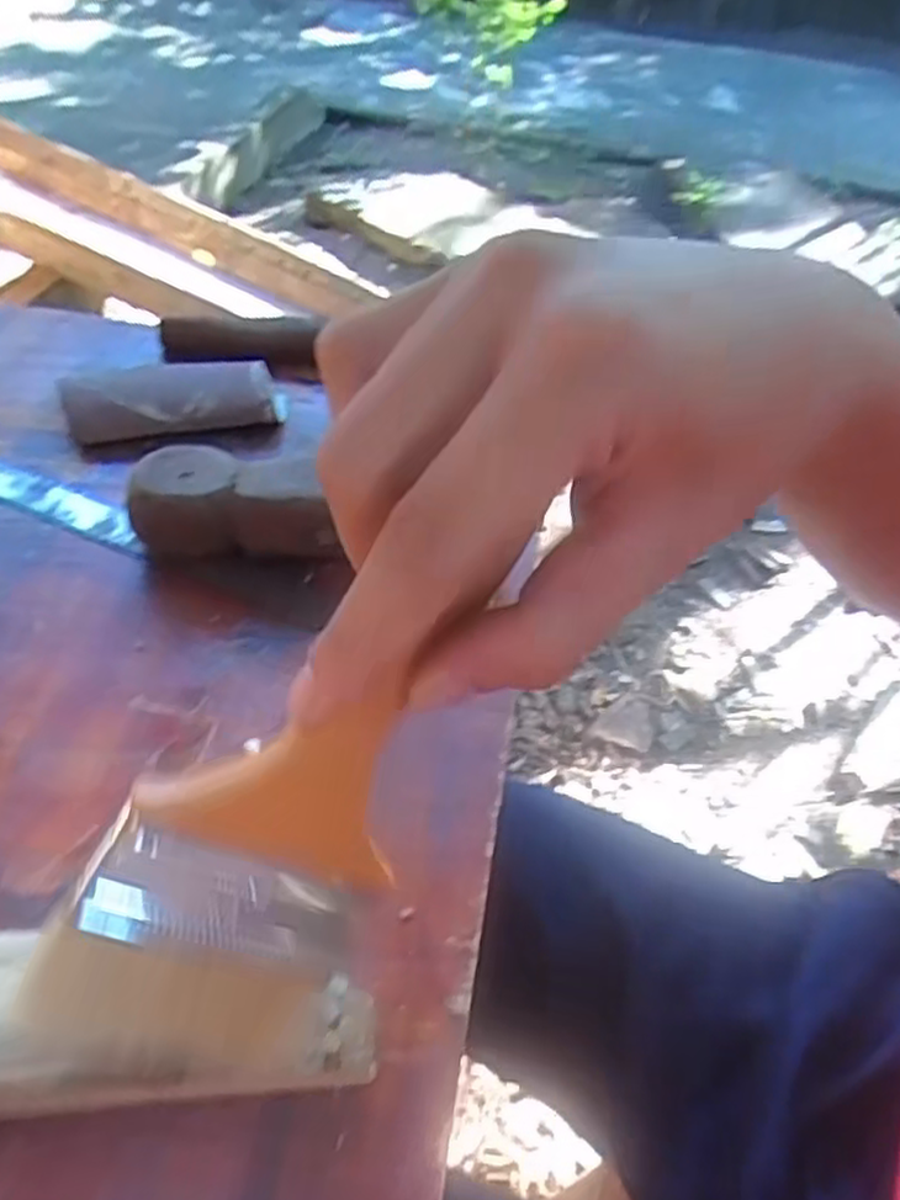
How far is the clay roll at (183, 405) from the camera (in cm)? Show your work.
Edge pixels: (62, 412), (275, 388)
Physical size ~ 11.0 cm
Apparent size = sqrt((275 - 62)**2 + (412 - 388)**2) = 214 px
Focal length ~ 840 px
Depth = focal length * physical size / apparent size = 840 * 11.0 / 214 = 43.2 cm
